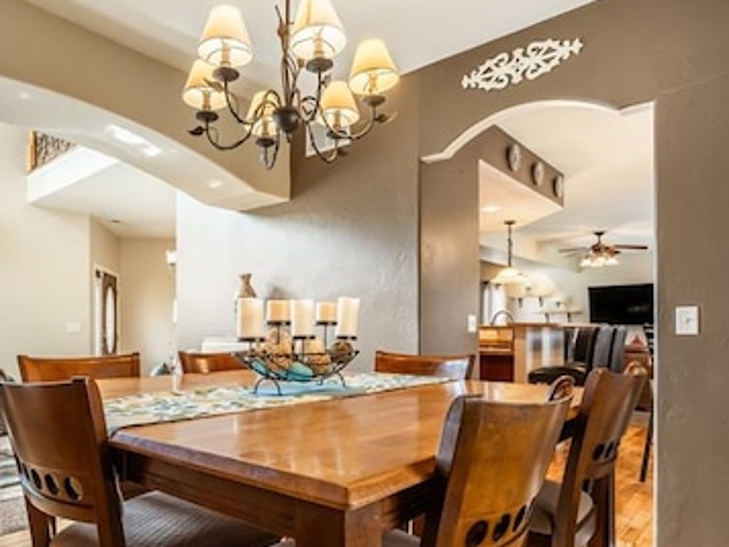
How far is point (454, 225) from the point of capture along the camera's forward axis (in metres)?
3.85

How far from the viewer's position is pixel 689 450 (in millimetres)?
2354

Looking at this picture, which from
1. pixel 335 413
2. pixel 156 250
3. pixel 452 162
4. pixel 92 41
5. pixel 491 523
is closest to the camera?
pixel 491 523

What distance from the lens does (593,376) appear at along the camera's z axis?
1.32 meters

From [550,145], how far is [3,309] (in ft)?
20.2

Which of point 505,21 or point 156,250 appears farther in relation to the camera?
point 156,250

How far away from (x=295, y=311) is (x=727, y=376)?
178cm

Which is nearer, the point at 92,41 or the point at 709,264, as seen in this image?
the point at 709,264

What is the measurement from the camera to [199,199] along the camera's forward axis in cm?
418

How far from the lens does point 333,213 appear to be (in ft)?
12.4

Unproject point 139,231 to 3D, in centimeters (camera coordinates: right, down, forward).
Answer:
(-349, -63, 804)

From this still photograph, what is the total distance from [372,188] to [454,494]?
2.93 meters

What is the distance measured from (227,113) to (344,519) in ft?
11.3

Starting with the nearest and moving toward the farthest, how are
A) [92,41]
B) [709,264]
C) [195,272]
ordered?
[709,264] → [92,41] → [195,272]

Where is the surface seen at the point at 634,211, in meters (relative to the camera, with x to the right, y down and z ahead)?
(3.33, -0.74, 7.24)

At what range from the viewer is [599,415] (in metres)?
1.28

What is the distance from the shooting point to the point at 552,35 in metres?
2.90

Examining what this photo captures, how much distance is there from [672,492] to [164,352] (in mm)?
7570

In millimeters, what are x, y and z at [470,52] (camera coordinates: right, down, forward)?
(565, -1216, 3186)

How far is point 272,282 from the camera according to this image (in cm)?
409

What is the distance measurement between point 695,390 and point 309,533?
2189 millimetres

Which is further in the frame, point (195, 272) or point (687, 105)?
point (195, 272)

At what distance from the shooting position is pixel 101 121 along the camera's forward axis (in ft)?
9.86
